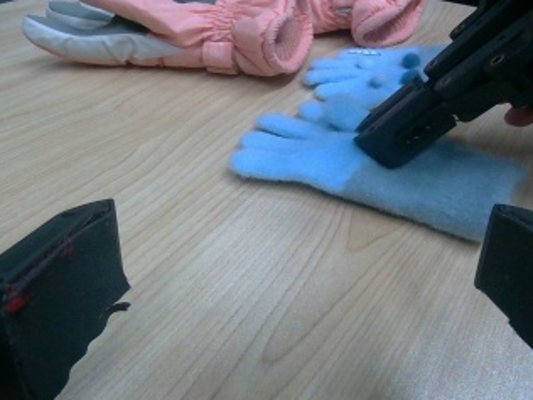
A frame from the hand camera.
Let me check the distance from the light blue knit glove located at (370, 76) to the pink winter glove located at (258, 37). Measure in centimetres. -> 8.2
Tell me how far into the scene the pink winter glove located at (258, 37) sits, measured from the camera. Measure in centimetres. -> 22.8
